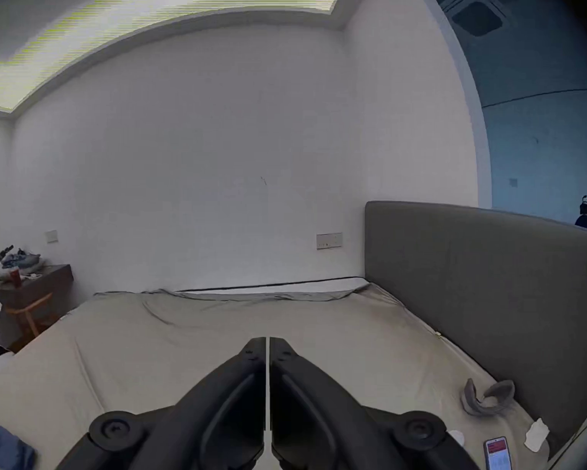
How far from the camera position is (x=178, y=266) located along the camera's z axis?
1.27 metres

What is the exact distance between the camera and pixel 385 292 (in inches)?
45.82

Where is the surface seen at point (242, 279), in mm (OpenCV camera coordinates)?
(-329, 288, 1351)

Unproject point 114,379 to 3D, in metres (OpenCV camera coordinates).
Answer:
(-0.601, 0.493, 0.457)

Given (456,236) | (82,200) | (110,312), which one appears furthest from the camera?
(82,200)

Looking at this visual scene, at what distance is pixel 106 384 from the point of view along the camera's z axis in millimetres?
424

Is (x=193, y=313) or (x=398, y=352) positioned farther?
(x=193, y=313)

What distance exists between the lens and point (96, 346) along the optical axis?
1.949ft

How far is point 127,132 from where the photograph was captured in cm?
107.5

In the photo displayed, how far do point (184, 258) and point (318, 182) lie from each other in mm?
978

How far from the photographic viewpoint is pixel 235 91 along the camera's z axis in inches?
45.55

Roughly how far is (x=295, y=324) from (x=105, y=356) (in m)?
0.85

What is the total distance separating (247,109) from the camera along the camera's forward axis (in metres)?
1.19

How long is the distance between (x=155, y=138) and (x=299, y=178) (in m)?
0.97

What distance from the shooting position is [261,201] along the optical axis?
1294mm

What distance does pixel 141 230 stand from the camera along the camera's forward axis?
3.898ft

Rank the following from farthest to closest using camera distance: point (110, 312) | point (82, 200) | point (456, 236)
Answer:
point (82, 200)
point (110, 312)
point (456, 236)

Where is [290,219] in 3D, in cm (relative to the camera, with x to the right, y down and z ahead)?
(-1.9, -9.5, 134.0)

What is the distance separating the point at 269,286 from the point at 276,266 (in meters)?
0.14

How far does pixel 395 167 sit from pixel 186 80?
1.48m

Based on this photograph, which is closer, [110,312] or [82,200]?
[110,312]

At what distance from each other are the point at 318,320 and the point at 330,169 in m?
0.89

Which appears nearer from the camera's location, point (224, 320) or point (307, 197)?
point (224, 320)
